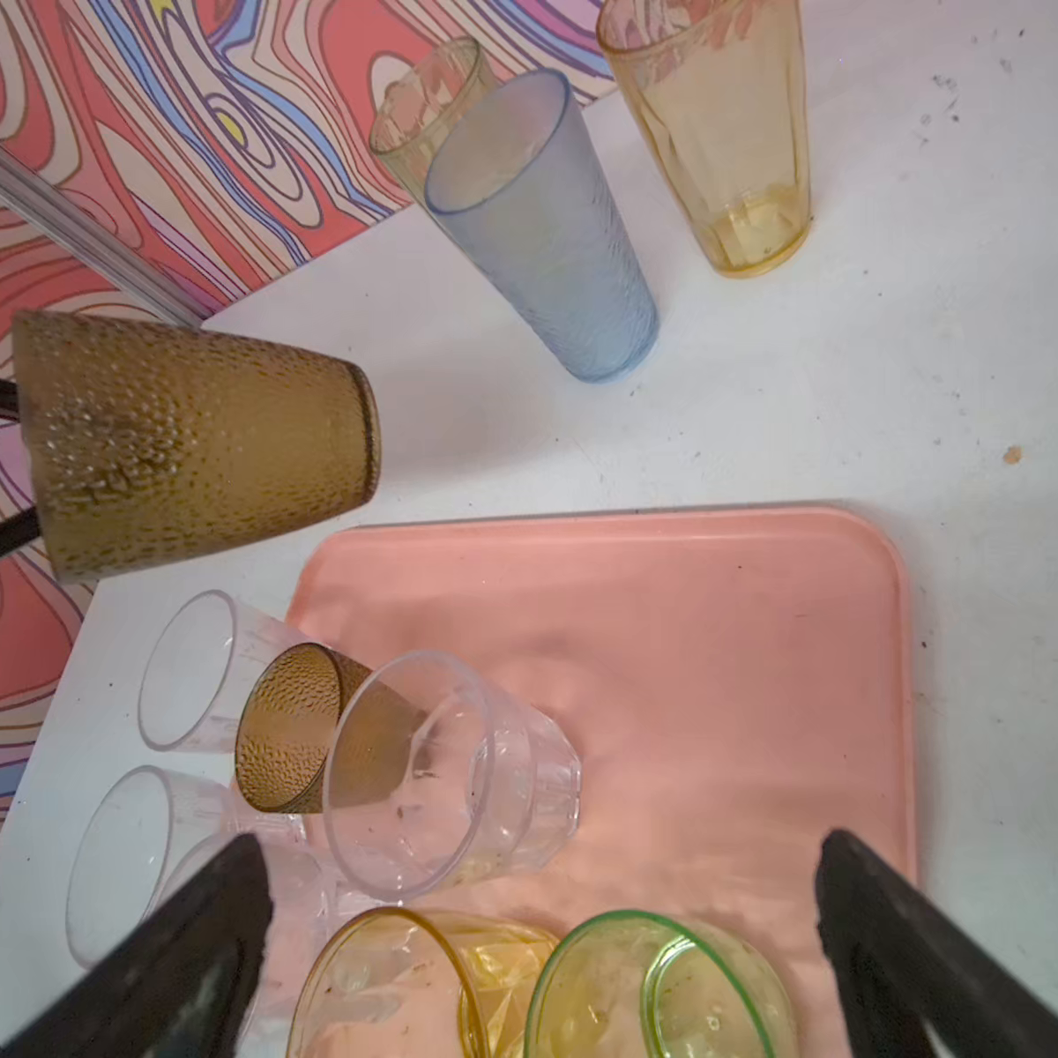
With y pointing up, when moving the mouse from the amber tumbler at (198, 443) to the tall blue-grey tumbler at (516, 185), is the vertical offset negative or positive?
=> positive
A mislabeled point sits on the amber tumbler at (198, 443) although it was supposed to mark the tall blue-grey tumbler at (516, 185). Is the mistake an offset to the left or right?
=> left
If the camera panned left, would the amber tumbler at (198, 443)'s distance from the centre of the view grow?
=> no
Is the left half of the image free of the part of the pink tray at (704, 637)?
=> yes
